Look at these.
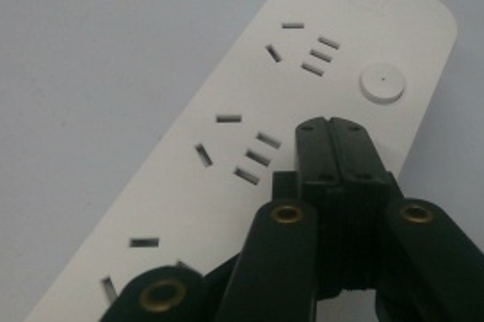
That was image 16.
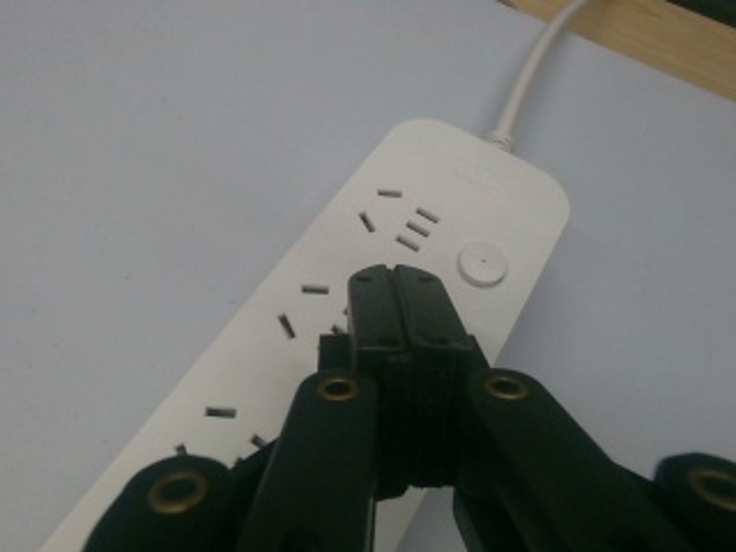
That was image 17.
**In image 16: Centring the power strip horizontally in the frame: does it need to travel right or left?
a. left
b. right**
a. left

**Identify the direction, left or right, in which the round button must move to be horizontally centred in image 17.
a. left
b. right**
a. left

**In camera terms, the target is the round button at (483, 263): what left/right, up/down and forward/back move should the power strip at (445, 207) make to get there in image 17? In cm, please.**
1.0cm to the right; 1.8cm down; 1.0cm back

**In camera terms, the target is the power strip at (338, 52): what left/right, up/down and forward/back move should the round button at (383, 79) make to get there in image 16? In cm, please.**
1.4cm to the left; 1.0cm up; 0.5cm forward

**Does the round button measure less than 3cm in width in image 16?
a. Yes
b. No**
a. Yes

